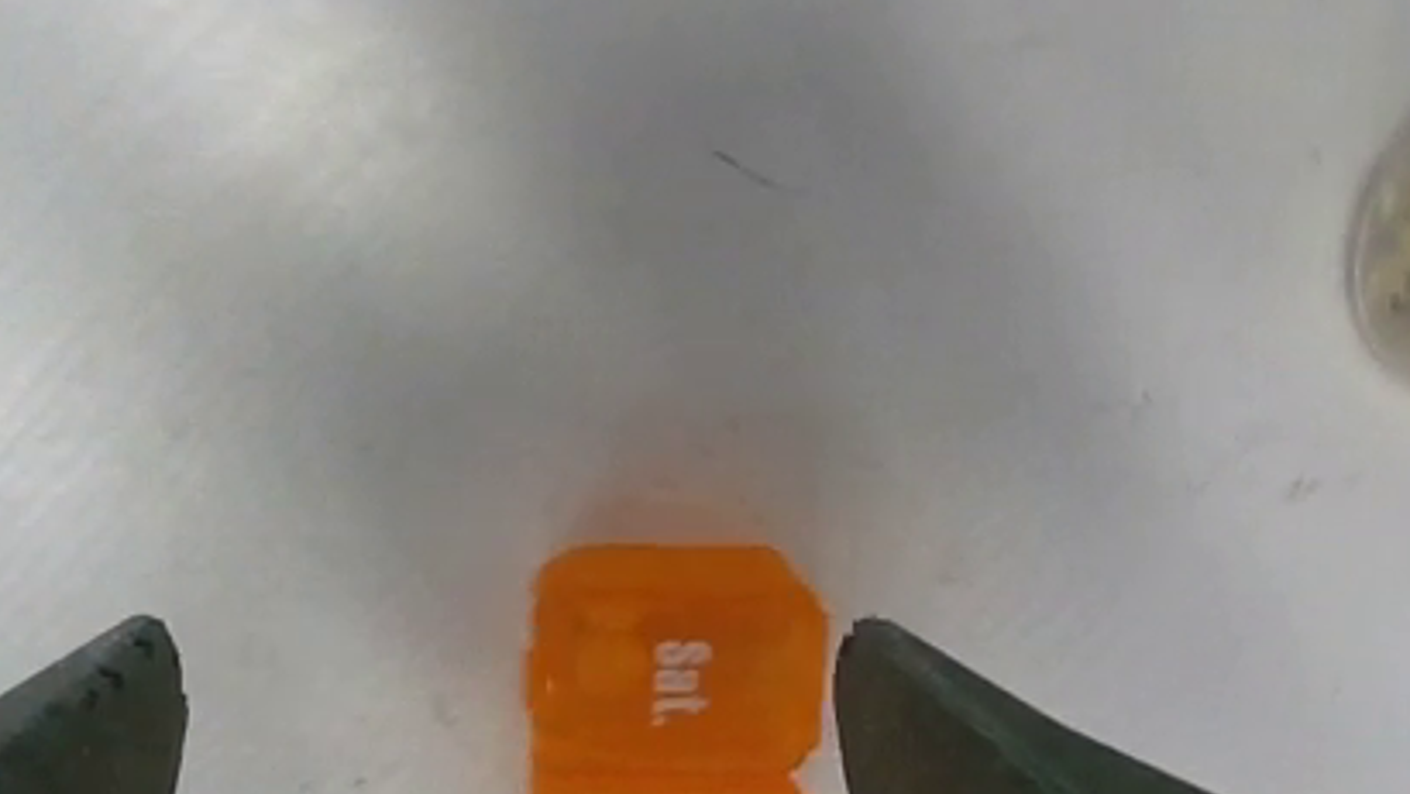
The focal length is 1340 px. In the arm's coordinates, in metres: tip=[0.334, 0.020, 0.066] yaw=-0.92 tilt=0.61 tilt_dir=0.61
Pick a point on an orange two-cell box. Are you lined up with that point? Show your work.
Orange two-cell box: at (675, 668)
Going straight down, the gripper lands at: (506, 521)
Gap right in the image ≈ 0.021 m
Gap up in the image ≈ -0.014 m
Image right, in the arm's axes = (cos(yaw), sin(yaw)) = (cos(-0.92), sin(-0.92)) = (0.606, -0.796)
Image up, in the arm's axes = (-sin(yaw), cos(yaw)) = (0.796, 0.606)
Move = gap right × image right + gap up × image up = 0.021 × (0.606, -0.796) + (-0.014) × (0.796, 0.606) = (0.002, -0.025) m
Goal = tip + move = (0.334, 0.020) + (0.002, -0.025) = (0.336, -0.005) m
Length of the move = √(0.002² + (-0.025)²) = 0.025 m
Lined up (within 0.02 m)? 0.025 ≥ 0.02, so no
